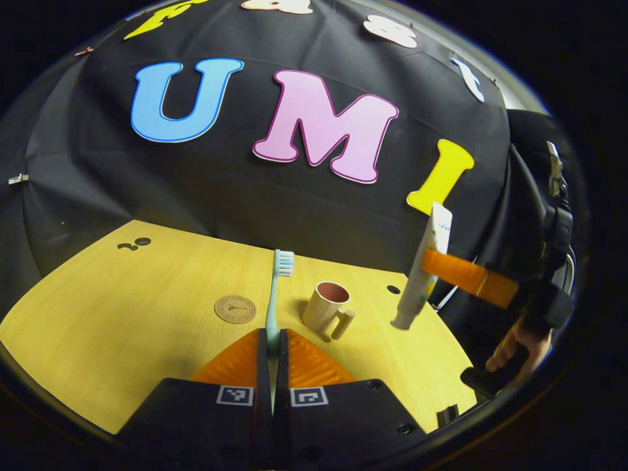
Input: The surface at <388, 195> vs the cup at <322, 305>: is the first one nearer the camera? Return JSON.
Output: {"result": false}
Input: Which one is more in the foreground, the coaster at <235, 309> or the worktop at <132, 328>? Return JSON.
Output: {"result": "worktop"}
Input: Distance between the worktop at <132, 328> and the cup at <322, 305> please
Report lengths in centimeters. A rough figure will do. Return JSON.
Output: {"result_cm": 37}
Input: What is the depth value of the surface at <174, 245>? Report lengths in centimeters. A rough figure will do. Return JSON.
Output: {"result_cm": 54}
